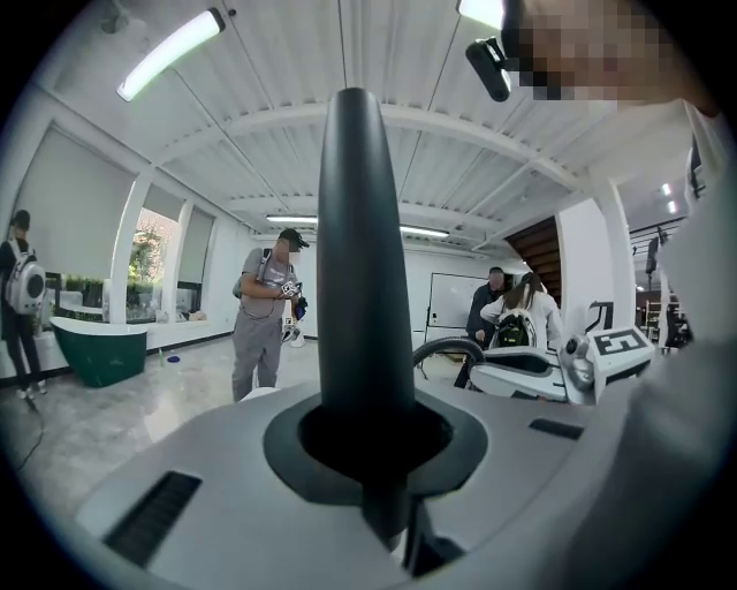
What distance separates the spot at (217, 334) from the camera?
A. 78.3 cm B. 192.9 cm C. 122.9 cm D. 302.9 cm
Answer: D
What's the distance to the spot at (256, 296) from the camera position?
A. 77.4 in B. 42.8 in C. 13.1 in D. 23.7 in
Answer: B
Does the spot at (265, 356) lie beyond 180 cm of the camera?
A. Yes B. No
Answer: B
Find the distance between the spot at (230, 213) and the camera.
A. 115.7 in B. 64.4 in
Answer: A
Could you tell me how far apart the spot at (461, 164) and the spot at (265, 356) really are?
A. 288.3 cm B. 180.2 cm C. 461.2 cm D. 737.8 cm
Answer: A
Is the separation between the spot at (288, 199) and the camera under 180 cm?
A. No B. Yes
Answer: A
